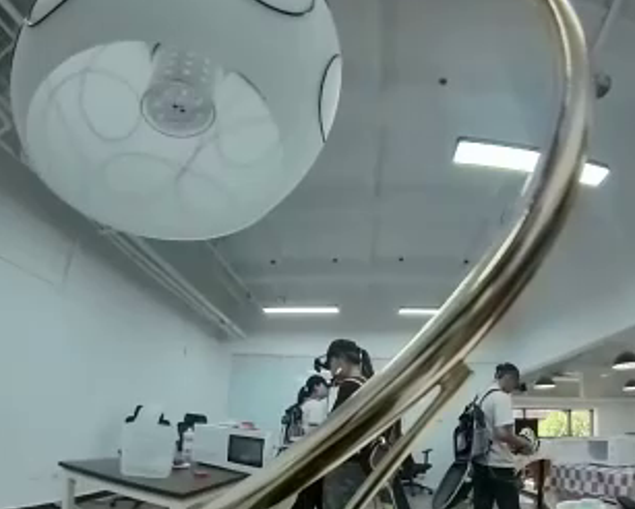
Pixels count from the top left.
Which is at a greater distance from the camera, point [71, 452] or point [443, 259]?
point [443, 259]
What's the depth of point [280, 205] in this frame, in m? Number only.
3.95
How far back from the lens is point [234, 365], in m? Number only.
5.28
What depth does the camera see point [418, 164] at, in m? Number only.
3.30
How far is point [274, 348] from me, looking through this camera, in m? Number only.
5.41
